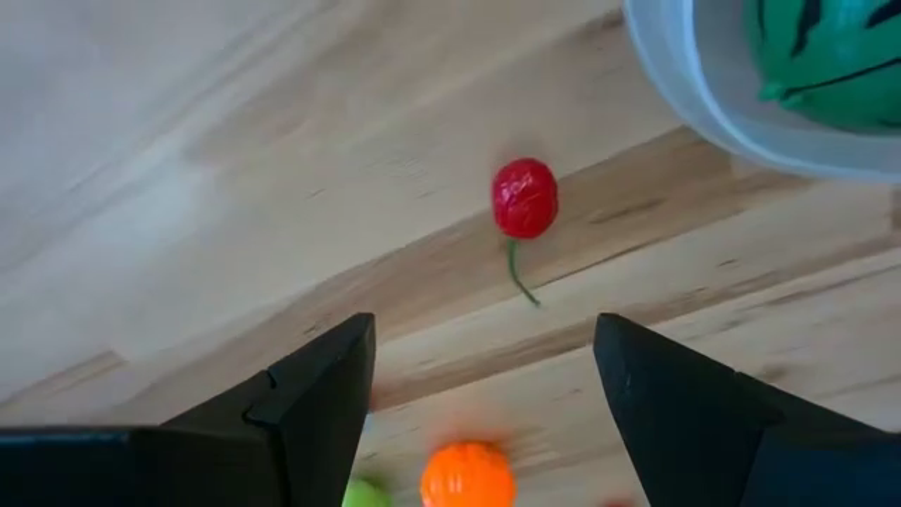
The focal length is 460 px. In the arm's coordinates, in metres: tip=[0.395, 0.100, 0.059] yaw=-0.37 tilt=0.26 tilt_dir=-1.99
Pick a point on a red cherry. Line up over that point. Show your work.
Red cherry: pixel (524, 199)
Spot straight below the gripper: (485, 202)
Offset right in the image ≈ 0.011 m
Offset up in the image ≈ 0.011 m
Image right, in the arm's axes = (cos(yaw), sin(yaw)) = (cos(-0.37), sin(-0.37)) = (0.932, -0.362)
Image up, in the arm's axes = (-sin(yaw), cos(yaw)) = (0.362, 0.932)
Move = offset right × image right + offset up × image up = 0.011 × (0.932, -0.362) + 0.011 × (0.362, 0.932) = (0.014, 0.006) m
New position = tip + move = (0.395, 0.100) + (0.014, 0.006) = (0.409, 0.106) m
Distance to move = √(0.014² + 0.006²) = 0.015 m
Already lined up (within 0.02 m)? 0.015 < 0.02, so yes
